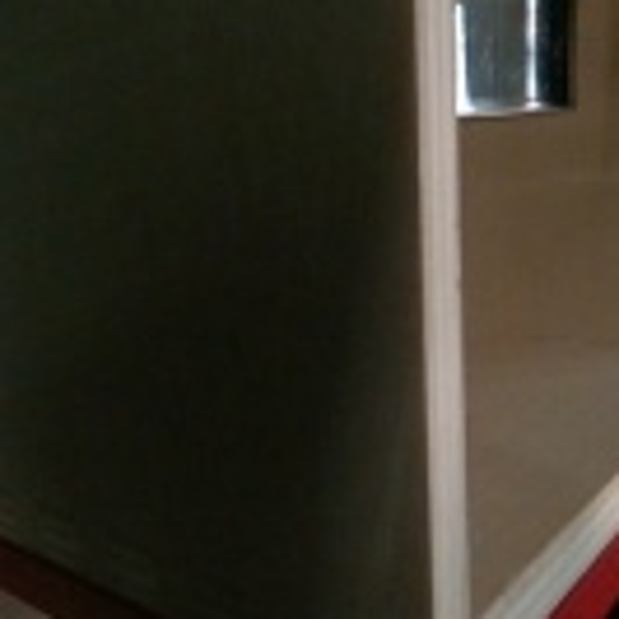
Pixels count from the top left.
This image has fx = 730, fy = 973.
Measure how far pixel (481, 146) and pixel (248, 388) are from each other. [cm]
It comes to 9.8 centimetres.
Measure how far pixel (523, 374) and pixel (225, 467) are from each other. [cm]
It comes to 7.2 centimetres.
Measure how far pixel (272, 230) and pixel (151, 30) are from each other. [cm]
It comes to 1.8 centimetres.
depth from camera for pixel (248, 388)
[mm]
Close to 63 millimetres.
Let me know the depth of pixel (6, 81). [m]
Roughly 0.081 metres.
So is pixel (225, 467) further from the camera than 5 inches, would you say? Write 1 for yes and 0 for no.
0
